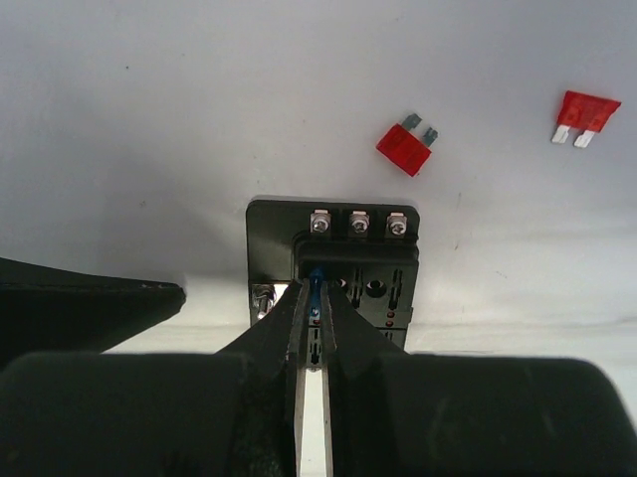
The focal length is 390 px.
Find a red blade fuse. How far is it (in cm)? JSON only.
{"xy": [584, 113], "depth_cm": 14.3}
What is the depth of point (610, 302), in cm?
18.4
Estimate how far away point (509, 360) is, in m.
0.03
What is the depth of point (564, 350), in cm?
19.7
